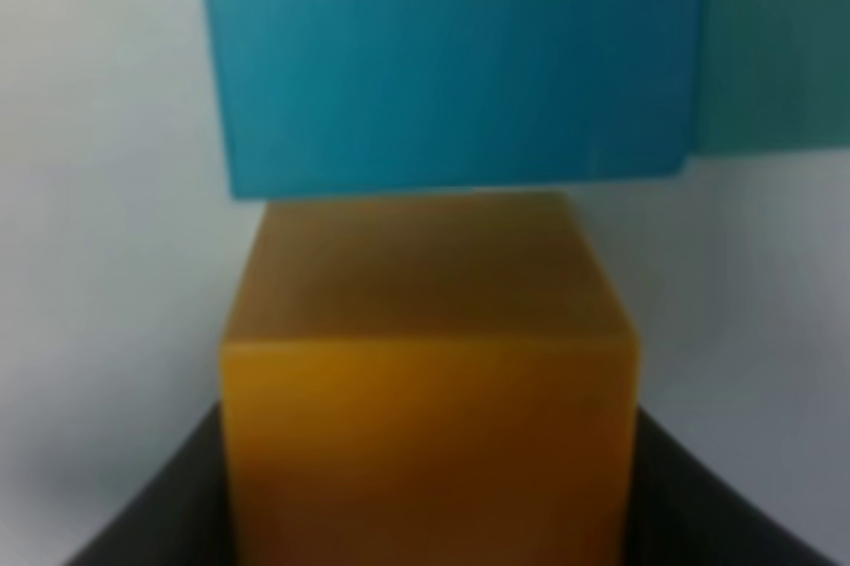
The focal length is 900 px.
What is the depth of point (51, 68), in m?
0.118
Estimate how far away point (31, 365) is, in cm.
13.4
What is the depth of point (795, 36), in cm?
8.3
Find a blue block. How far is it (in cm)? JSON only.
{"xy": [435, 21], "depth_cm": 7.9}
